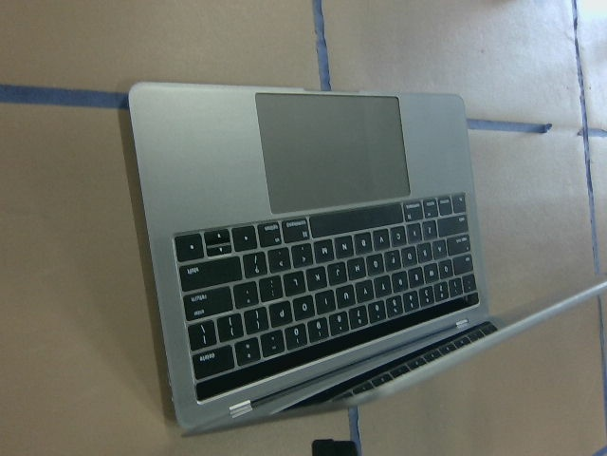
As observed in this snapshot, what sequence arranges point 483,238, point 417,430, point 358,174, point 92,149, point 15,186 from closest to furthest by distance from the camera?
point 15,186 < point 92,149 < point 358,174 < point 417,430 < point 483,238

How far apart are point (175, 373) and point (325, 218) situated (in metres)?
0.15

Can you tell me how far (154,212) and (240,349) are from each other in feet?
0.35

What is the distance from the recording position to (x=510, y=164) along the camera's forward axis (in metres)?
0.47

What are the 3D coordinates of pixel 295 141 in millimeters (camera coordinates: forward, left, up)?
(325, 6, 66)

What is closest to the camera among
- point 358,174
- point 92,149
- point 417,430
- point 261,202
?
point 92,149

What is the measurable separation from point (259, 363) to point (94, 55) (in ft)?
0.72

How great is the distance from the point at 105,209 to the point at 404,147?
24.4cm

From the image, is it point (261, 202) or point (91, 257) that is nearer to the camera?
point (91, 257)

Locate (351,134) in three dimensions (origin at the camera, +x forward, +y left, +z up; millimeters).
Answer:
(352, -38, 77)

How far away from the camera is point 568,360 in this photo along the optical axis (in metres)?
0.52

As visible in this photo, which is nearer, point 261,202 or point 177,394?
point 177,394

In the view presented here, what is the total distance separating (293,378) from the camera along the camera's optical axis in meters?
0.32

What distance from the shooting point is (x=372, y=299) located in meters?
0.35

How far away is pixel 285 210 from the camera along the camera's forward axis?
12.50 inches

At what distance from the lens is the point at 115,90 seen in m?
0.27

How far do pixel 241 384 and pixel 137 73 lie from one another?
8.28 inches

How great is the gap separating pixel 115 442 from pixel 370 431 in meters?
0.20

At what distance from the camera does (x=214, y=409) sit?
284mm

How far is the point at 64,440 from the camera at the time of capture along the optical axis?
0.25 meters

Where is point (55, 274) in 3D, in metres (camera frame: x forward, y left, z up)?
(0.248, 0.140, -0.024)

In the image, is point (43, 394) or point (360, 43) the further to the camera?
point (360, 43)

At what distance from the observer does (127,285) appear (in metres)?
0.27
